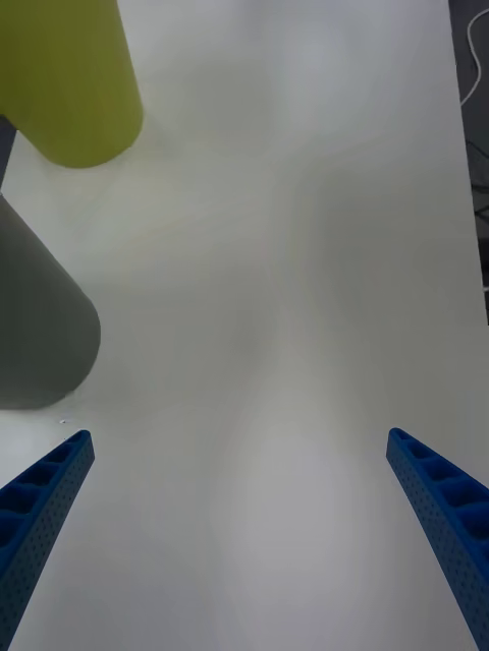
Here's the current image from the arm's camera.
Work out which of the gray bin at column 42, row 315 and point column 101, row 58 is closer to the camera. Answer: the gray bin at column 42, row 315
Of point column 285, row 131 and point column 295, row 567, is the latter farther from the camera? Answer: no
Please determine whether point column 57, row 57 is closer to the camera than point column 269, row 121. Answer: yes
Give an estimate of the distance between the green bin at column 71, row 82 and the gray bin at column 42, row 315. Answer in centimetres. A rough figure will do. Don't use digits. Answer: twenty-six centimetres
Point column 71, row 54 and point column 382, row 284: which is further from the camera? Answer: point column 382, row 284
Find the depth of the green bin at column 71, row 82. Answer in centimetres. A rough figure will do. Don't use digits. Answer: forty-one centimetres
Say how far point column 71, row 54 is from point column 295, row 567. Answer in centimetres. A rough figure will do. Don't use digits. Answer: fifty-four centimetres
